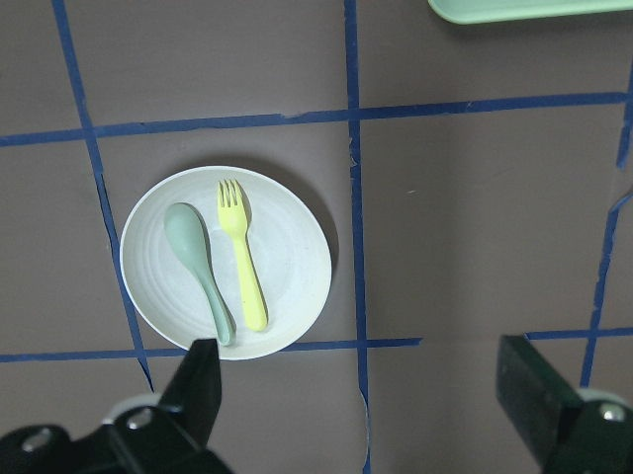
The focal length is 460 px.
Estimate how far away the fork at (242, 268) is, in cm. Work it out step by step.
Actual span: about 15.4 cm
Endpoints: (225, 180), (255, 330)
Span in the image = sqrt((255 - 225)^2 + (330 - 180)^2) = 153 px
Distance = focal length * actual span / span in the image = 460 * 15.4 / 153 = 46.3 cm
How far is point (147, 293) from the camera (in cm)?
45.2
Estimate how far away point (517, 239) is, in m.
0.443
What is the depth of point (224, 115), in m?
0.409
